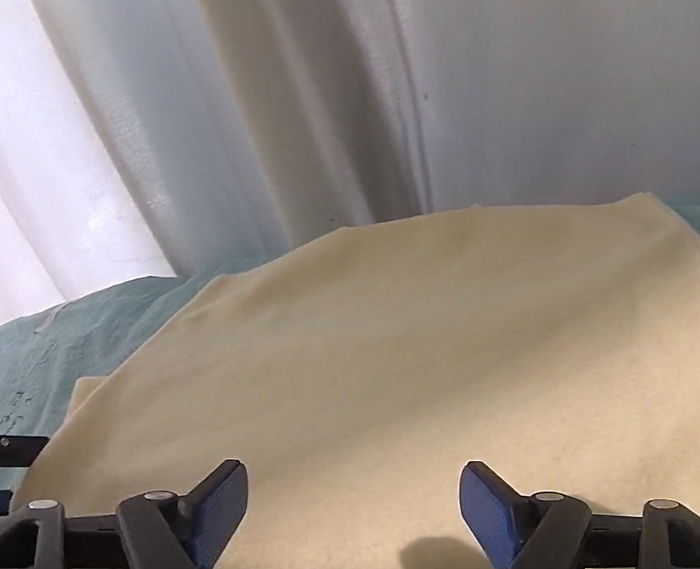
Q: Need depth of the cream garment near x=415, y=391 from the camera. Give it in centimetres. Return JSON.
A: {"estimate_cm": 25.0}
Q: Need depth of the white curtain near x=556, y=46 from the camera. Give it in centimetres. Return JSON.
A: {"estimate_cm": 40.2}
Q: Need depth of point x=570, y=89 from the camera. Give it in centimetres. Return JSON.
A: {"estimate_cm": 42.0}
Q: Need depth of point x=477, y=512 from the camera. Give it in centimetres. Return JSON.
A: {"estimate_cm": 11.0}
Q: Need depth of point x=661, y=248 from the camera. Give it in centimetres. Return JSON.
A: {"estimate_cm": 26.9}
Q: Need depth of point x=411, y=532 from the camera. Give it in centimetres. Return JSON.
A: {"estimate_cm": 18.1}
